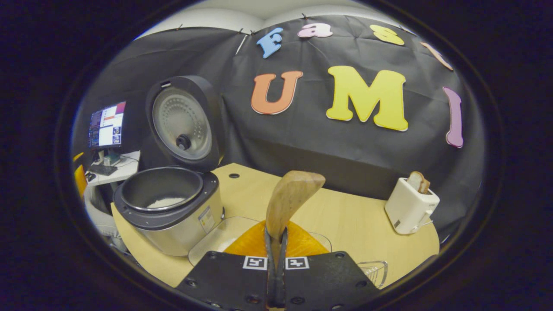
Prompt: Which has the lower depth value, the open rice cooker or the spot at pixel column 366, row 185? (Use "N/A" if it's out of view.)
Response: the open rice cooker

